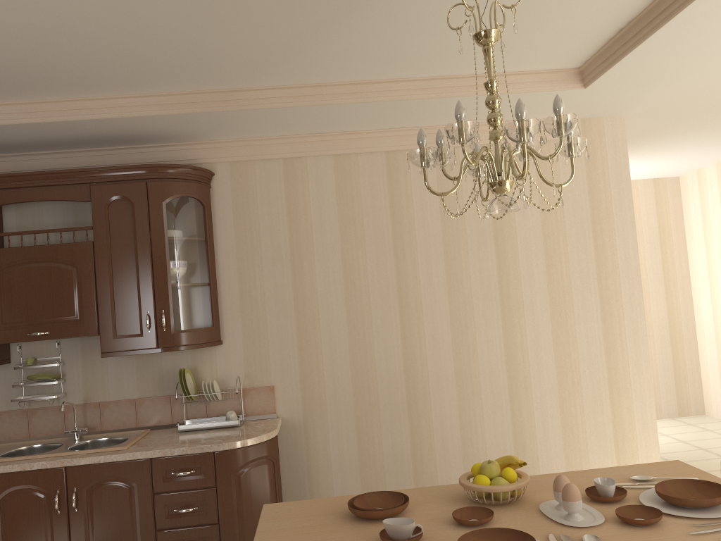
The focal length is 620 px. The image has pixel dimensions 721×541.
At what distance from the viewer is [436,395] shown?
376 cm

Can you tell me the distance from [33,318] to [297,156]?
1719 mm

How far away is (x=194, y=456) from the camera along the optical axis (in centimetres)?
306

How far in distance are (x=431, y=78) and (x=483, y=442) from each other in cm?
213

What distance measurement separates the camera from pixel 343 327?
3.75m

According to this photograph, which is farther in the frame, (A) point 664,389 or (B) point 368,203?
(A) point 664,389

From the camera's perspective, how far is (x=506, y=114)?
12.1 ft

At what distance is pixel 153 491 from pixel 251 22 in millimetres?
2218

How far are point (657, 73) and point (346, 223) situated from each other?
1.85m

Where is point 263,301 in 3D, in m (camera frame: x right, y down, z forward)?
(-0.58, 0.19, 3.72)

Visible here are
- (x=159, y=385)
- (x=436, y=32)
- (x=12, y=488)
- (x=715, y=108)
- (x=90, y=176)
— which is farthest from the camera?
(x=715, y=108)

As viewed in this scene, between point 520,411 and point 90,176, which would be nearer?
point 90,176

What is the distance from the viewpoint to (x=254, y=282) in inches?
146

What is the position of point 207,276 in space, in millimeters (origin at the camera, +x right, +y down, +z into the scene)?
(-879, 34, 3583)

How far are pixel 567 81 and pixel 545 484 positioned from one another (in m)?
2.13

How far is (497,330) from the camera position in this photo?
3.81 metres

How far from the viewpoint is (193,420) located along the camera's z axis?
3.62 m

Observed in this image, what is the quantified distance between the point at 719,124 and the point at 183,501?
4.24 metres

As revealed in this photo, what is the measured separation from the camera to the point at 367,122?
11.8 feet

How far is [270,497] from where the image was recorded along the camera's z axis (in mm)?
3212

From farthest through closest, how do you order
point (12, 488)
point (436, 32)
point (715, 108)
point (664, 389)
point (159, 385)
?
point (664, 389), point (715, 108), point (159, 385), point (12, 488), point (436, 32)

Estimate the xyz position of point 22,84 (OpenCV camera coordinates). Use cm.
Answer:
(-156, -86, 288)
